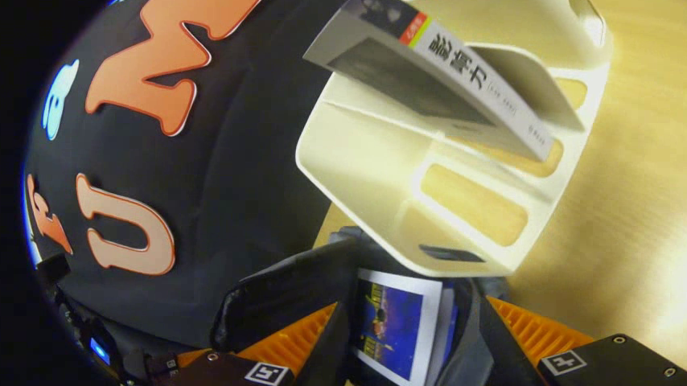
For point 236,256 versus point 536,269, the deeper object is point 236,256.
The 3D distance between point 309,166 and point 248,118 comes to 25 cm.
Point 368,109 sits 31 cm from the camera.
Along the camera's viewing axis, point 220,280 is 52 cm out.
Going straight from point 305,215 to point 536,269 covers 48 cm.
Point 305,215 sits 58 cm from the camera.
